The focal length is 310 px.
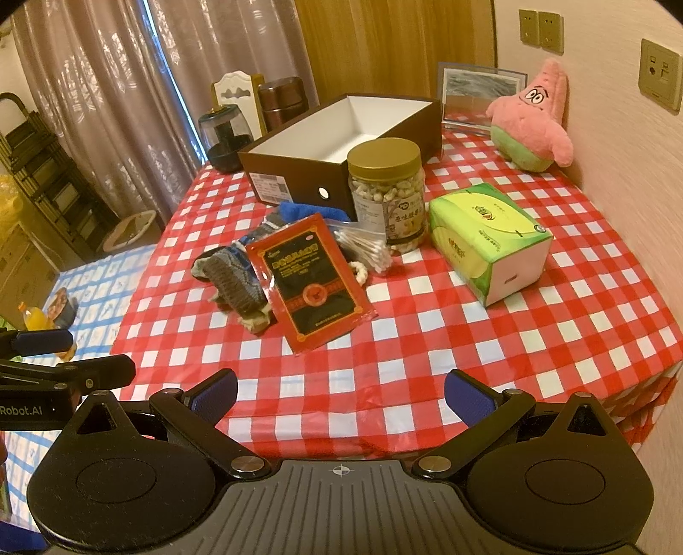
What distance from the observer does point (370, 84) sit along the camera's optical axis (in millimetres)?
697

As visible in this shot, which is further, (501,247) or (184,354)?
(184,354)

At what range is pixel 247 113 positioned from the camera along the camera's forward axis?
104.6 centimetres

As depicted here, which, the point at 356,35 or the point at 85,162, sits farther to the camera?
the point at 85,162

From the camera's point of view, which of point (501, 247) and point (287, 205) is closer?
point (501, 247)

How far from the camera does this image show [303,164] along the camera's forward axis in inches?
17.27

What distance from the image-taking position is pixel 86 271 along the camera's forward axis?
112.3cm

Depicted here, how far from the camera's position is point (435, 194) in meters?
0.51

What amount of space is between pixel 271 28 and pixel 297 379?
1.59m

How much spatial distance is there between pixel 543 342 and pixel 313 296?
0.898 feet

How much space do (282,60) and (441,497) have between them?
1.71m

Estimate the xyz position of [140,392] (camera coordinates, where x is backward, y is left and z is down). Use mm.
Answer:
(-352, 268, 129)

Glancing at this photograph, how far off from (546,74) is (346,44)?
47.7 cm

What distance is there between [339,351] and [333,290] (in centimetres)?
7.7

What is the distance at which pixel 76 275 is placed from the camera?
113.4cm

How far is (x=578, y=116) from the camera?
0.40 meters

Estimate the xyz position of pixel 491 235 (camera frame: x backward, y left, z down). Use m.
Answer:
(-0.306, -0.159, -0.063)

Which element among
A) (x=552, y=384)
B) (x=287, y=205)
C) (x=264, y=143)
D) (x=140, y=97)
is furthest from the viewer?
(x=140, y=97)

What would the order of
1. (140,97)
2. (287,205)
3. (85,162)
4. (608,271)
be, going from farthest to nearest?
(85,162), (140,97), (287,205), (608,271)

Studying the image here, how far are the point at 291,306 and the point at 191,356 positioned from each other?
0.15 meters

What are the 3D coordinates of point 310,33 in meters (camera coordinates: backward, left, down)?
(-0.586, 0.073, -0.641)

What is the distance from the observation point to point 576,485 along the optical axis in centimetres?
4.1

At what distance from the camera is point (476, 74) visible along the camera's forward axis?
553 mm
